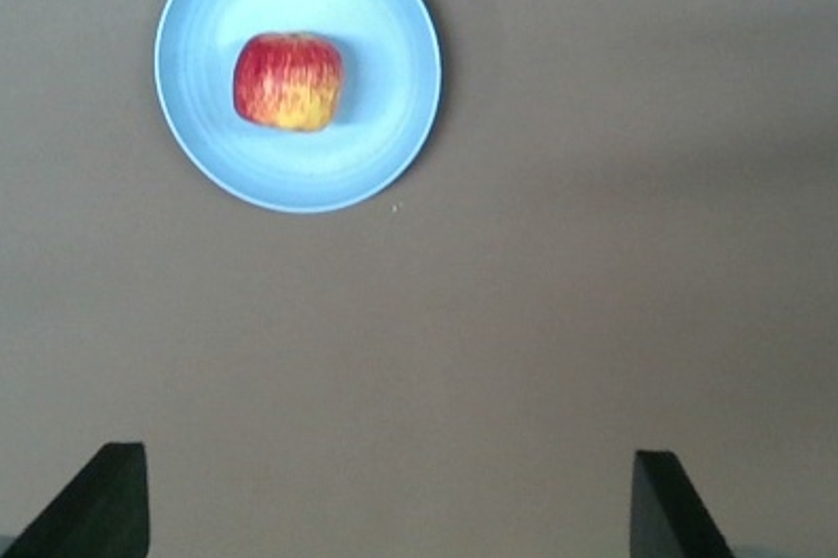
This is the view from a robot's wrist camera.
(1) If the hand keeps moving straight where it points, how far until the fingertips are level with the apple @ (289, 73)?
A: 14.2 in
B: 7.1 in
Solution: A
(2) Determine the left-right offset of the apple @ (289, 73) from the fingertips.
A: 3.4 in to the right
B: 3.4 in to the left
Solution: B
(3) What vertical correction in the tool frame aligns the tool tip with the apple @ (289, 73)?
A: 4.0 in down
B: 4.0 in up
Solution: B
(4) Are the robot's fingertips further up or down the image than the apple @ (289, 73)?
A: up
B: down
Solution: B
